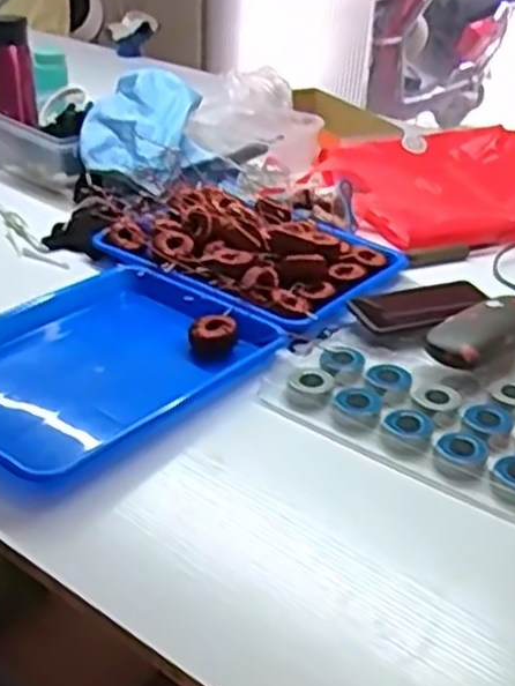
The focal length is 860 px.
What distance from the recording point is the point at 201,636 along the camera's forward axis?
0.597 metres

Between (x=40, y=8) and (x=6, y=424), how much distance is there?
2.075 metres

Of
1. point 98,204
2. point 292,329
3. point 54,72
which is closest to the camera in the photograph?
point 292,329

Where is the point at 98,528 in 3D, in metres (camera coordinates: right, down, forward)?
(-0.125, 0.146, 0.680)

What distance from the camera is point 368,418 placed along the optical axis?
0.788 meters

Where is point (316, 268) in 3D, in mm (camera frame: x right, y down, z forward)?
(68, -85, 978)

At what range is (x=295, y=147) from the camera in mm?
1294

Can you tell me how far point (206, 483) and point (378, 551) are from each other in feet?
0.508

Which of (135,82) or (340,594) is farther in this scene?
(135,82)

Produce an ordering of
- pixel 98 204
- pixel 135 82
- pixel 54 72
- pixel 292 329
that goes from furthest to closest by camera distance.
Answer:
pixel 54 72, pixel 135 82, pixel 98 204, pixel 292 329

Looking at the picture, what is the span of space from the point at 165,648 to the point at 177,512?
0.389ft

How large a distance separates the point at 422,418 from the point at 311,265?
269 millimetres

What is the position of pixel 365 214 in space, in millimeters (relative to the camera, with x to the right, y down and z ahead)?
(147, -175, 1158)

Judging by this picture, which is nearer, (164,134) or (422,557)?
(422,557)

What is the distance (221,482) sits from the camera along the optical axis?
0.717 metres

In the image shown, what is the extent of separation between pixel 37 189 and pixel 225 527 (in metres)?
0.783

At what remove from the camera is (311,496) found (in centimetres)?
70.5

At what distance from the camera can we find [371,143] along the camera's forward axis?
4.271 feet

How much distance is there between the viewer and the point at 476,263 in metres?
1.084

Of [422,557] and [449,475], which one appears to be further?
[449,475]

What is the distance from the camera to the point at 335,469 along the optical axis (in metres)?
0.725

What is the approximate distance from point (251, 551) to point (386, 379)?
0.248 m

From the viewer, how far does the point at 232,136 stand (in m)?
1.356
